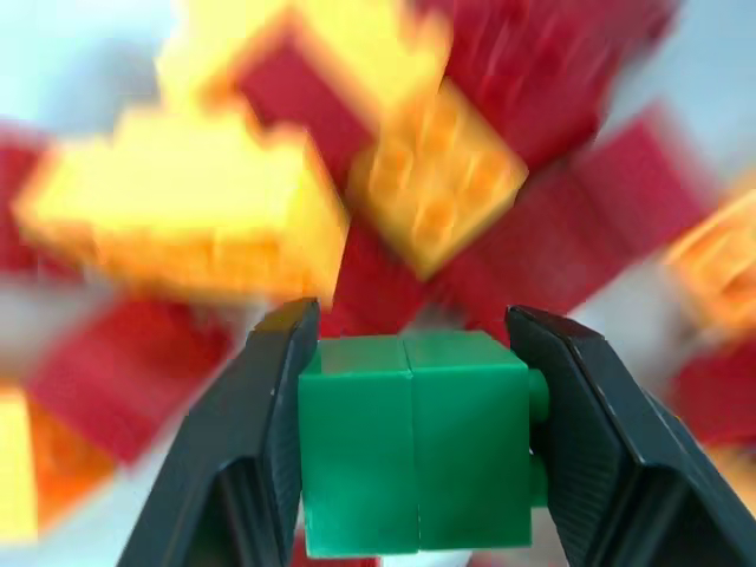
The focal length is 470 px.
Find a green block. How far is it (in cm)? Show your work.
Pixel: (356, 384)
Endpoints: (301, 449), (412, 444)
Apparent span = √((412 − 301)² + (449 − 444)²) = 111 px
Actual span ≈ 1.9 cm
Depth = focal length × actual span / apparent span = 470 × 1.9 / 111 = 8.0 cm
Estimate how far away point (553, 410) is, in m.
0.078
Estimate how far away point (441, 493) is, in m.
0.079
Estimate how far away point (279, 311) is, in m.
0.099
